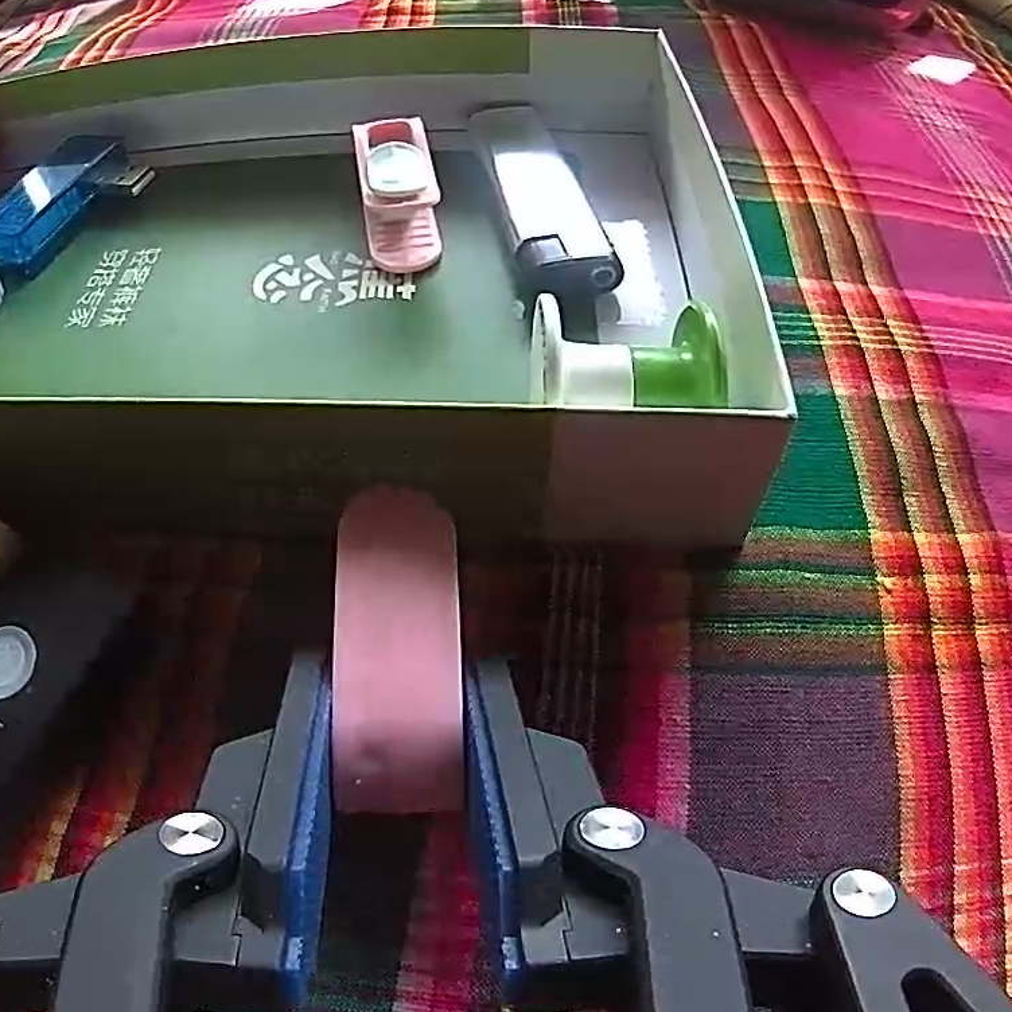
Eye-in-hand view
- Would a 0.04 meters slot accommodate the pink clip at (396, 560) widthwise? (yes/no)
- Yes.
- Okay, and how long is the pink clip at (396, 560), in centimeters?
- About 4.7 centimeters.
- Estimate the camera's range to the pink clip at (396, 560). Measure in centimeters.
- It's 11.8 centimeters away.
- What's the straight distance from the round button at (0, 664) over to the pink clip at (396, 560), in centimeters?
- Estimated: 6.3 centimeters.
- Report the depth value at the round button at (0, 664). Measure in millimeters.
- I'd say 115 millimeters.
